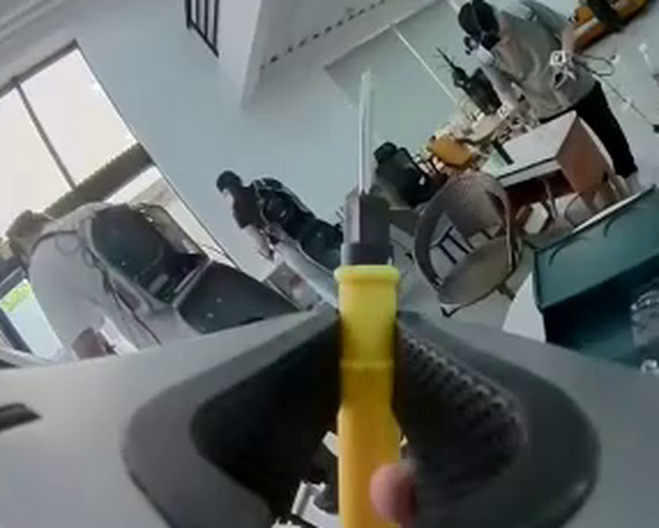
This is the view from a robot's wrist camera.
Depth comparison between pixel x=600, y=310 and pixel x=173, y=139: which is farther?
=> pixel x=173, y=139
So how far away from us is pixel x=91, y=153 in this picture?
=> roughly 3.74 m
Need the closer of pixel x=233, y=35 and pixel x=233, y=123 to the camera.
=> pixel x=233, y=35
If I'm looking through this camera, how far away is pixel x=604, y=273?
=> roughly 0.42 m
How far do you reckon pixel x=604, y=273 is from pixel x=91, y=153?
=> roughly 4.84 m
Please compute the straight-line distance between pixel x=600, y=310 and pixel x=173, y=139.
=> roughly 4.28 m
Depth estimate for pixel x=376, y=386, please.
=> roughly 0.12 m
Pixel x=233, y=123 to pixel x=233, y=35, how far?
=> roughly 1.27 m
